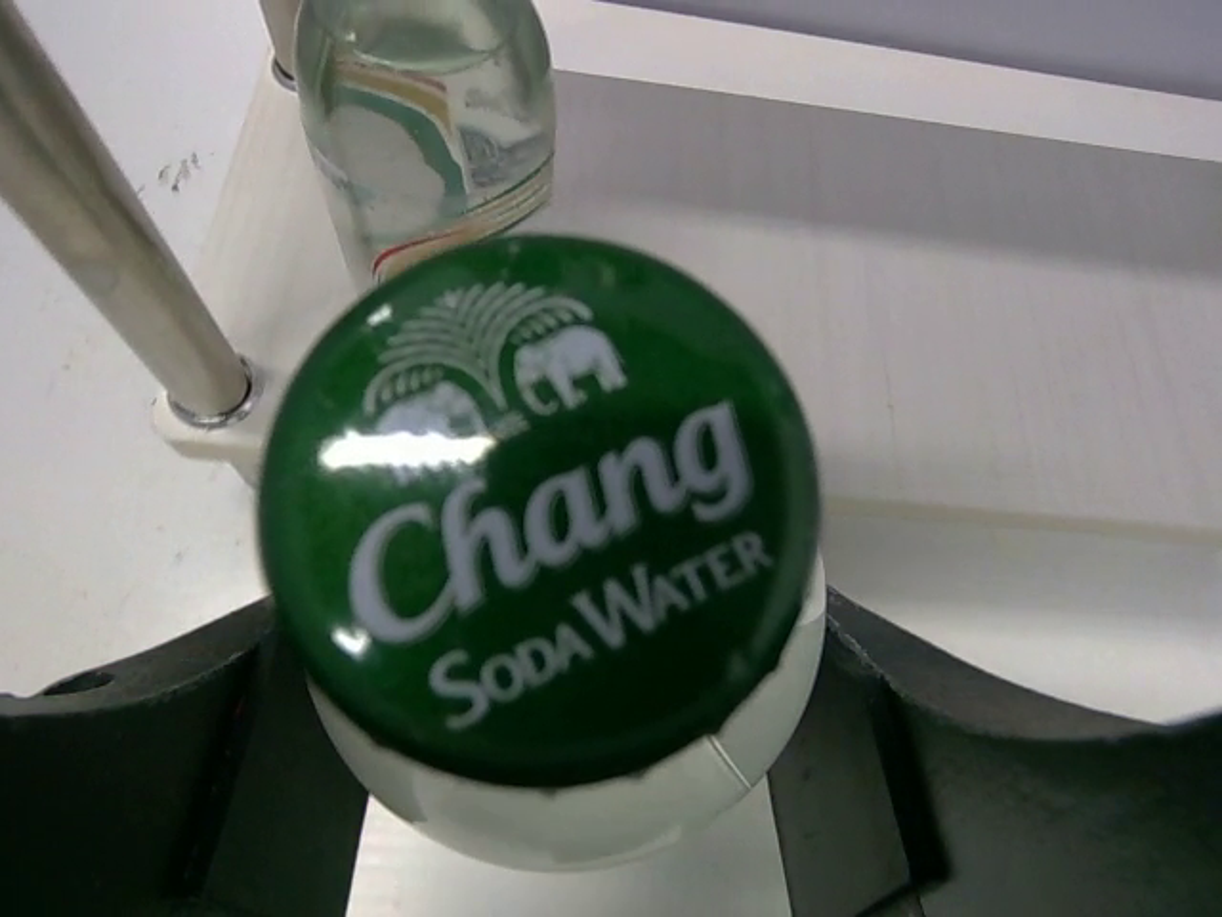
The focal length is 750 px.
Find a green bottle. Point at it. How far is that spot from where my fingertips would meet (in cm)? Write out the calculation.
Where the fingertips would meet: pixel (578, 552), depth ≈ 14.9 cm
Green bottle: pixel (541, 488), depth ≈ 7.3 cm
Forward = object depth − fingertip depth = 7.3 − 14.9 = -7.6 cm
Right of the fingertips ≈ -0.1 cm
Down from the fingertips ≈ -1.5 cm
Total distance = √(forward² + right² + down²) = √((-7.6)² + (-0.1)² + (-1.5)²) = 7.7 cm
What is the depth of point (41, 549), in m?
0.29
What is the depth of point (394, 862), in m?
0.27
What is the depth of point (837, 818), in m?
0.09
